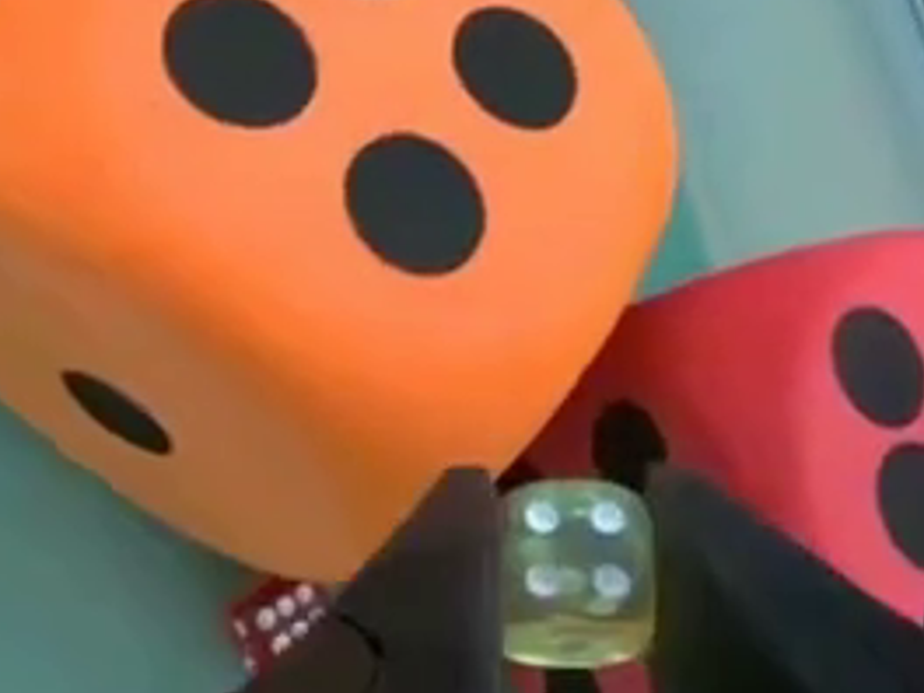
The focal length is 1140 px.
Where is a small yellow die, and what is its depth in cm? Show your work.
Pixel: (572, 572)
Endpoints: (579, 481), (579, 670)
Apparent size = 670 - 481 = 189 px
Actual size ≈ 1.6 cm
Depth = focal length * actual size / apparent size = 1140 * 1.6 / 189 = 9.7 cm
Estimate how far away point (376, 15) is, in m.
0.129
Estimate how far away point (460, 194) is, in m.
0.127
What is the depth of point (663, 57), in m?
0.262
